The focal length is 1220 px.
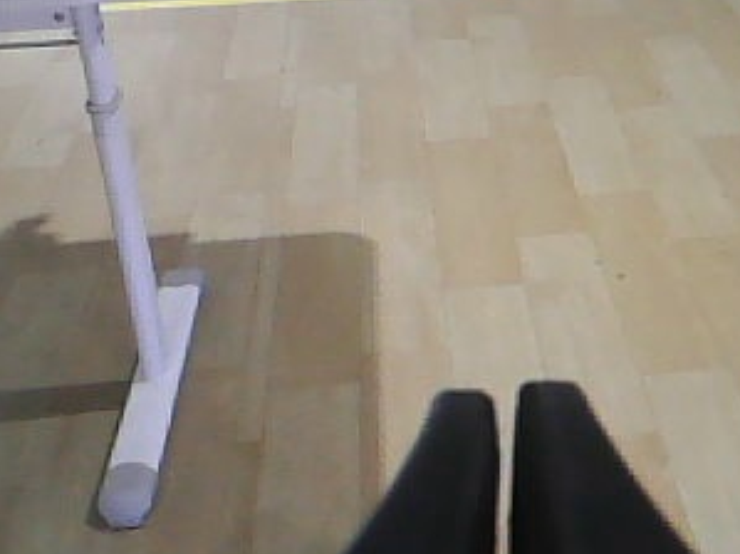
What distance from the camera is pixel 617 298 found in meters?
1.744

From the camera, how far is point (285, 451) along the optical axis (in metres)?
1.528

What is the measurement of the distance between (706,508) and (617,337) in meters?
0.333

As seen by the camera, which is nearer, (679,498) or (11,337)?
(679,498)

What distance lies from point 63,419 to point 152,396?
13.1 centimetres

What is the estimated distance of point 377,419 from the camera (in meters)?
1.564

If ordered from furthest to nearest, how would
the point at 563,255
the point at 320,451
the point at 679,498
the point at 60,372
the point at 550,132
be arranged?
the point at 550,132
the point at 563,255
the point at 60,372
the point at 320,451
the point at 679,498

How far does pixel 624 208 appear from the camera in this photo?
195.6cm

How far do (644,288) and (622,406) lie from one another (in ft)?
0.881

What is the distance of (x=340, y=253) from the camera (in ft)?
6.245

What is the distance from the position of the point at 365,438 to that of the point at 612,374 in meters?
0.335

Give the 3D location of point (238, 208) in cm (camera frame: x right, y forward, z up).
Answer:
(-21.4, 205.2, 11.3)

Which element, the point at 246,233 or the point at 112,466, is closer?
the point at 112,466

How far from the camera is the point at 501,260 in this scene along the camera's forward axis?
72.98 inches

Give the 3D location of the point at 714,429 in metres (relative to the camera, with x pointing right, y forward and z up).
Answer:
(0.422, 1.493, -0.188)

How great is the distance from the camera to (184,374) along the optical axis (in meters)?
1.680

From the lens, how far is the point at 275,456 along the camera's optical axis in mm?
1526

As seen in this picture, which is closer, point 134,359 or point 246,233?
point 134,359

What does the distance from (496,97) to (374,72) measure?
0.939 ft

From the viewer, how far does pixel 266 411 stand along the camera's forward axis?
1597mm

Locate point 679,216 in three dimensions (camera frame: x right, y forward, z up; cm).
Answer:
(49.4, 191.9, 9.4)

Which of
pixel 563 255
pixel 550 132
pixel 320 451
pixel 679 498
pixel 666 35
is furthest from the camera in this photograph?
pixel 666 35

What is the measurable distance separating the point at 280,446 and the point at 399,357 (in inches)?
8.71
